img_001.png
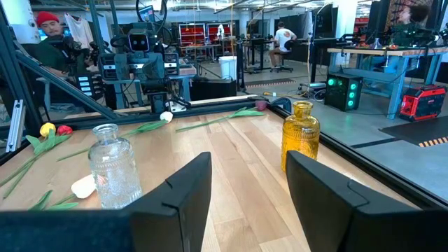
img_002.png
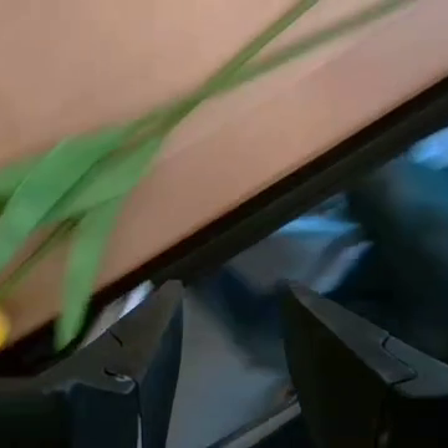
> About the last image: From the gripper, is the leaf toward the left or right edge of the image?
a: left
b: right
a
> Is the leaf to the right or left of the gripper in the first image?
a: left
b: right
a
